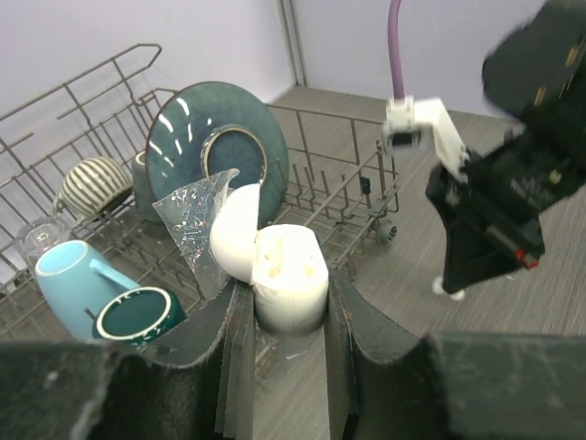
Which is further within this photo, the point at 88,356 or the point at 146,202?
the point at 146,202

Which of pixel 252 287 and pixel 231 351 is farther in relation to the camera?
pixel 252 287

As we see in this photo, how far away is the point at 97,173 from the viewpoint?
1.930ft

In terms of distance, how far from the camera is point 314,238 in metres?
0.140

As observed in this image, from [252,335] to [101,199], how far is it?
1.835 feet

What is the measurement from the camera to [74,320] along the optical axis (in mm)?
431

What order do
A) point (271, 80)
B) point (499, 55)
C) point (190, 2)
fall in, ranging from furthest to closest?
1. point (271, 80)
2. point (190, 2)
3. point (499, 55)

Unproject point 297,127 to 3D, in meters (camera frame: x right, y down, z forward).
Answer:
(0.010, -0.188, 0.804)

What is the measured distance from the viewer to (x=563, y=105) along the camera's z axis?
0.666 ft

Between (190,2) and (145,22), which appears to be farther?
(190,2)

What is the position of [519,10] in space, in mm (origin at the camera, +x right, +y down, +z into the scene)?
(362, -335, 617)

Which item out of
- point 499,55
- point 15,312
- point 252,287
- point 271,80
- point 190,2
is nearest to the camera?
point 252,287

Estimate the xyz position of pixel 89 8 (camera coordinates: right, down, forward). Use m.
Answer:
(-0.312, -0.323, 0.603)

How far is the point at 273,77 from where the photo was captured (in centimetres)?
95.0

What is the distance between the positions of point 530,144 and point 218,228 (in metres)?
0.244

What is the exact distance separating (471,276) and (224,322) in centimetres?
31.0

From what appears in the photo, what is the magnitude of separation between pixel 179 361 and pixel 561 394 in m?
0.050

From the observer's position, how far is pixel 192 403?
0.169 feet

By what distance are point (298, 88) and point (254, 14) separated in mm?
189

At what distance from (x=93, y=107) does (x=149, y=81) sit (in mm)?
116

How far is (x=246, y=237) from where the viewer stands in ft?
0.390

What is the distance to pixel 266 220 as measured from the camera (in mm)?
537

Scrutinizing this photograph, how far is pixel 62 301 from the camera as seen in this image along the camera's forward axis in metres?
0.419
